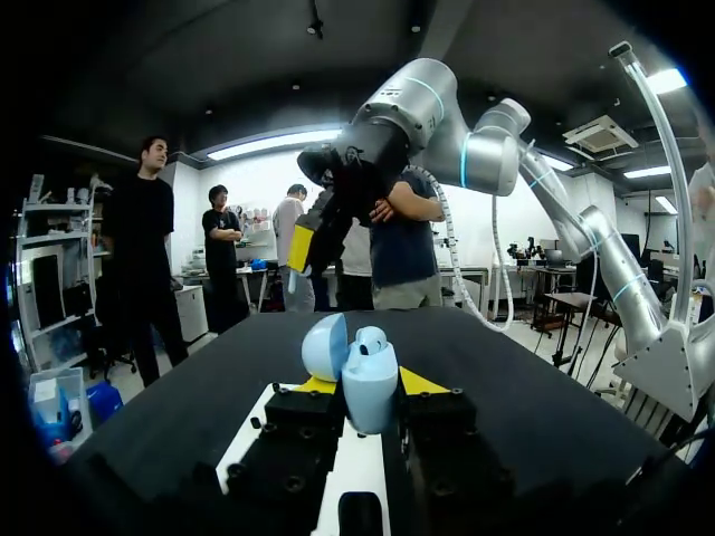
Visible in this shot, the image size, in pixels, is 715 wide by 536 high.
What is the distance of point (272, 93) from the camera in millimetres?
2216

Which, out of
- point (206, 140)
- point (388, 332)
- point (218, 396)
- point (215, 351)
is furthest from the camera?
point (206, 140)

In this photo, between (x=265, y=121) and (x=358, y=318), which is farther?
(x=265, y=121)

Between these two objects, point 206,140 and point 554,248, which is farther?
point 554,248

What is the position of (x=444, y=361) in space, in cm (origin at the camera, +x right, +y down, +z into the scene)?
(12.6, 14.3, 39.1)

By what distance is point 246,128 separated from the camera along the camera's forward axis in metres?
2.479

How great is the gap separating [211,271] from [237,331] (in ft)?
6.649

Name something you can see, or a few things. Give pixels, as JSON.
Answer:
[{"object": "case", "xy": [370, 391]}]

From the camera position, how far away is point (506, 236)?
310.9 centimetres

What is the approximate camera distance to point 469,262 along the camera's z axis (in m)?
3.088

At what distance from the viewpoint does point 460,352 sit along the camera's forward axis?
0.421m

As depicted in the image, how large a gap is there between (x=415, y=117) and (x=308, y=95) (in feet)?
10.739

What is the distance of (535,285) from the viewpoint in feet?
10.138

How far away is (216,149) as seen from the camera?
2.421m

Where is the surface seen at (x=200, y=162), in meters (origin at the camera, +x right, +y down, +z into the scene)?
(-2.898, -1.986, 2.776)

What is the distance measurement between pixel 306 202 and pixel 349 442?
3219 mm

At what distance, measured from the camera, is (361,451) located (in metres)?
0.186

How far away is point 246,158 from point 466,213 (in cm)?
342.8
